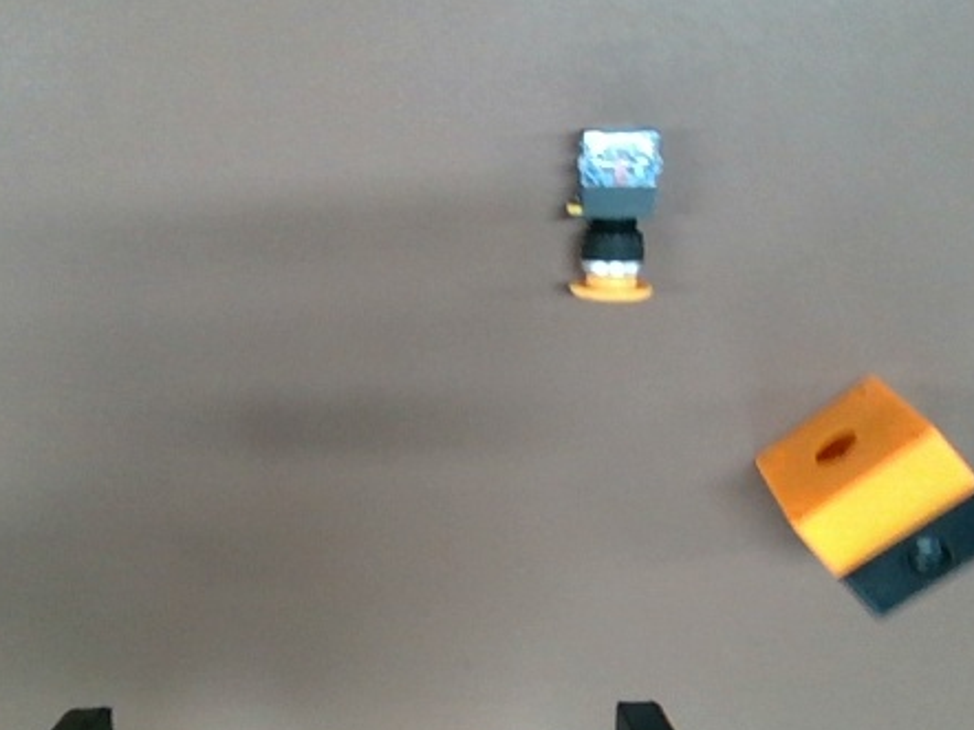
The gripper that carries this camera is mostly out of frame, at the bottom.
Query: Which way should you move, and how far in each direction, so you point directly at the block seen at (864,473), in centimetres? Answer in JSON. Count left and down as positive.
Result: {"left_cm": -20.6, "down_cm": -0.8}
